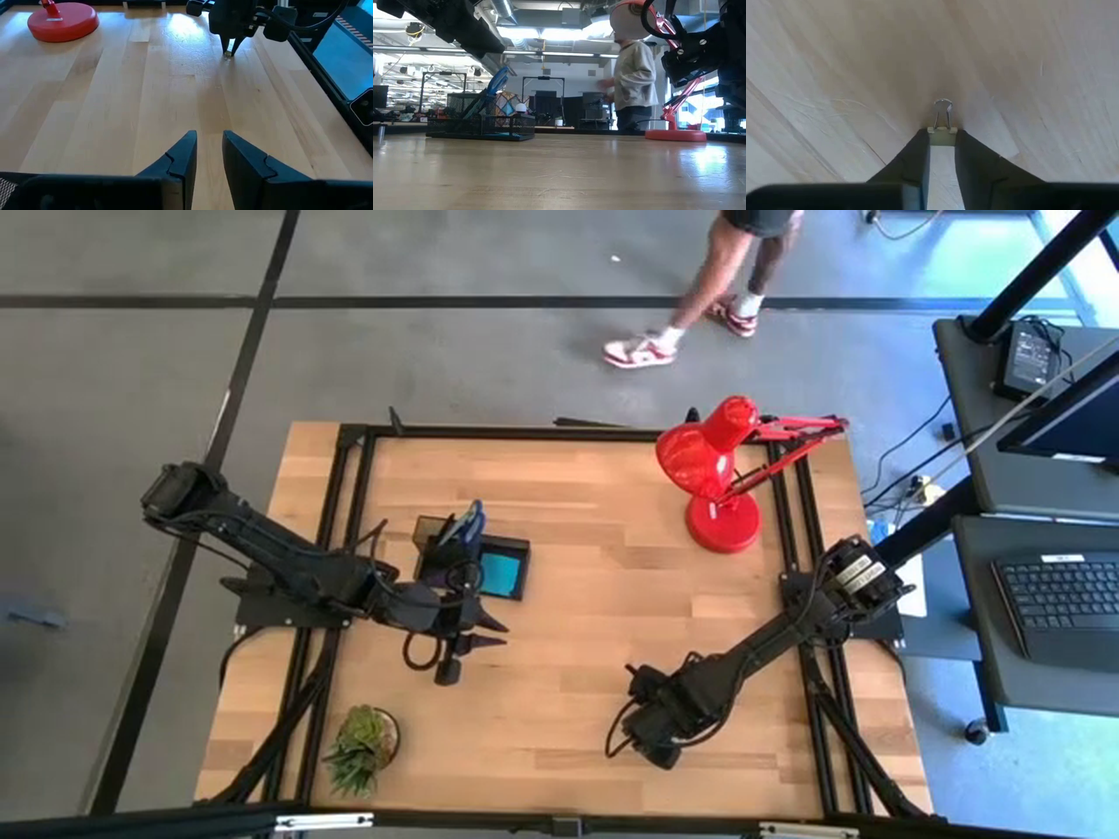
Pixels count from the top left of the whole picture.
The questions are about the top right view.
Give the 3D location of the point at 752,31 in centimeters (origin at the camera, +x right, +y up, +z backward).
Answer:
(-6.9, 2.8, -7.7)

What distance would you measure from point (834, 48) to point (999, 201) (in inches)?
3.10

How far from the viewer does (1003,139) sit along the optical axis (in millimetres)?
99

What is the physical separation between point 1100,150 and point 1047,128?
31 millimetres

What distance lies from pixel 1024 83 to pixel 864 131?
0.073 m

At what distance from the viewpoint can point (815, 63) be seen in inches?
3.25

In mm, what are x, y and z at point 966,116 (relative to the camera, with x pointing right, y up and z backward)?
(15, -5, -94)

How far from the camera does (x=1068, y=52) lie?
85 mm

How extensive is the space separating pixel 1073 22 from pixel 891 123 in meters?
0.084

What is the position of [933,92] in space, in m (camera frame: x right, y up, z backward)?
(0.000, 0.005, -0.089)

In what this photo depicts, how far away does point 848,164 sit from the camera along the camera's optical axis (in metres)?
0.101

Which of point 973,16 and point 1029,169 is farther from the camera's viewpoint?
point 1029,169

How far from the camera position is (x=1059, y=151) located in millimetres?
102

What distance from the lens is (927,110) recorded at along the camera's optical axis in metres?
0.092

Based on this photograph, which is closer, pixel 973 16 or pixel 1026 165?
pixel 973 16

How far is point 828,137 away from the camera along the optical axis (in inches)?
3.74

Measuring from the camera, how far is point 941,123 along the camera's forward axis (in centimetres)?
9.5

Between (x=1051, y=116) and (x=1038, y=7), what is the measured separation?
0.047 meters

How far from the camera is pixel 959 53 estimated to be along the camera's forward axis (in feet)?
0.274

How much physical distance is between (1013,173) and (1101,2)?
0.236 feet

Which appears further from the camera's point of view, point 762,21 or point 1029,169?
point 1029,169
